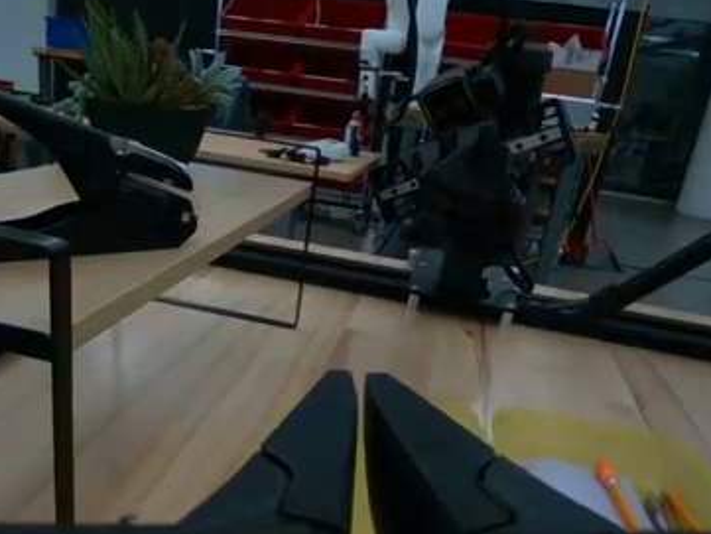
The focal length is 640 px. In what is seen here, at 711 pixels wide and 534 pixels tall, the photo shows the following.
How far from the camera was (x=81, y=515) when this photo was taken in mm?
348

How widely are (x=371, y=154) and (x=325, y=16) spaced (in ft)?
5.463

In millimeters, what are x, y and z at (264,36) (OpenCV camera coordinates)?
(-517, -1295, 3629)

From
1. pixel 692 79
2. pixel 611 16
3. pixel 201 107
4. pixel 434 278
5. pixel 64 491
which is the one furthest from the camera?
pixel 692 79

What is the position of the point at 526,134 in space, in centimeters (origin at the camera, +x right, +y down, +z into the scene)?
(15.1, -11.7, 58.6)

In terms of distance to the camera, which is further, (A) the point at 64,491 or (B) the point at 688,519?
(B) the point at 688,519

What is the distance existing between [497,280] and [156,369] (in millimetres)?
444

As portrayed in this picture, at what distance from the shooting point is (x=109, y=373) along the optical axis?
19.91 inches

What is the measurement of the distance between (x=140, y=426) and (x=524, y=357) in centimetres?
39.3

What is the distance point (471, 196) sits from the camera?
0.572 m

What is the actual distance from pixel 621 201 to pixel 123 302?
4857mm

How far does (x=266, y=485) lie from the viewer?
6.5 centimetres

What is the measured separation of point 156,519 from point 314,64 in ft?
11.610

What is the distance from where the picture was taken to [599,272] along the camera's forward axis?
3.562m

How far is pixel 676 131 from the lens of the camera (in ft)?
14.396

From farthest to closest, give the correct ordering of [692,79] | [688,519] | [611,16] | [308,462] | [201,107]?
[692,79] > [611,16] > [201,107] > [688,519] > [308,462]

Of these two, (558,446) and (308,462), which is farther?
(558,446)

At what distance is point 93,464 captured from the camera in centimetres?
39.3

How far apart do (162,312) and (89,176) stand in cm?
33.7

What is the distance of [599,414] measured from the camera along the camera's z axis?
55.9 cm

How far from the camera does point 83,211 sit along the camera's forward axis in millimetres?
320

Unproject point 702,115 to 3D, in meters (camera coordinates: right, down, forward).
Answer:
(2.249, -0.982, 4.353)

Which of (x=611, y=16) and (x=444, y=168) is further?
(x=611, y=16)
